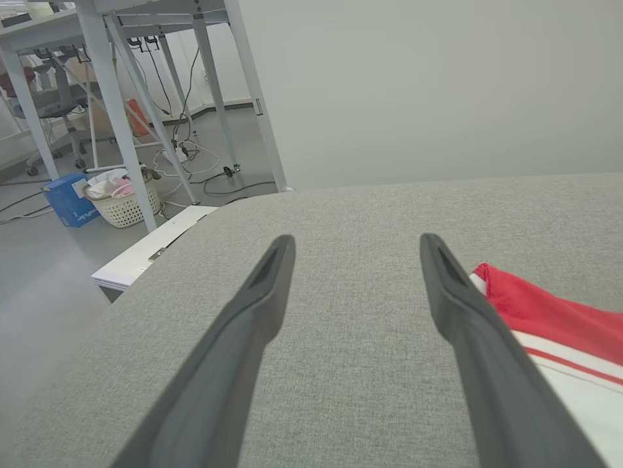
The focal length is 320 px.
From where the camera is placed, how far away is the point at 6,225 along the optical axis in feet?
6.261

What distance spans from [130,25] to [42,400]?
1392 millimetres

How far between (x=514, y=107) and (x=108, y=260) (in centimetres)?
138.4

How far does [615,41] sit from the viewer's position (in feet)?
1.404

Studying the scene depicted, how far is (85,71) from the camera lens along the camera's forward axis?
2.182m

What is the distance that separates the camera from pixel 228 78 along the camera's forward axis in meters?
2.812

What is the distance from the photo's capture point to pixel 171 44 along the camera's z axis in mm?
2737

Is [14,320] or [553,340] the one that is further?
[14,320]

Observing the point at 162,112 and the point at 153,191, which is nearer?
the point at 153,191

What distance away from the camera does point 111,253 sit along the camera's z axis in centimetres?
130.1

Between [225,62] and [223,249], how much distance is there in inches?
111.44

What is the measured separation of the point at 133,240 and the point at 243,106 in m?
2.058

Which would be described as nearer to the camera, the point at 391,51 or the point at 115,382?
the point at 115,382

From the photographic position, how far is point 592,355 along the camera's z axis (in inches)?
6.86

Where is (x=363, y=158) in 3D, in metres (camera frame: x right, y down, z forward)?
(0.117, -0.169, 0.690)

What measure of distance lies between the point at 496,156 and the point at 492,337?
64.5 centimetres

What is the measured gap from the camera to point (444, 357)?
0.697ft

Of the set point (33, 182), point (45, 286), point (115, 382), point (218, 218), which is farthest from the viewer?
point (33, 182)

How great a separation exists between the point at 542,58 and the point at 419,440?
1.988 ft

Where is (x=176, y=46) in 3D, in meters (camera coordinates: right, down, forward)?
(-1.163, -1.628, 2.775)

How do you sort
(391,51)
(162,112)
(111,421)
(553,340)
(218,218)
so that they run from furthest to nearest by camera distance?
(162,112)
(391,51)
(218,218)
(111,421)
(553,340)

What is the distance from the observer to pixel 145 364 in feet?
0.909

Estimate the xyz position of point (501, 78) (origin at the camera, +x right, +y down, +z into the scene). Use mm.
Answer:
(336, -275, 513)
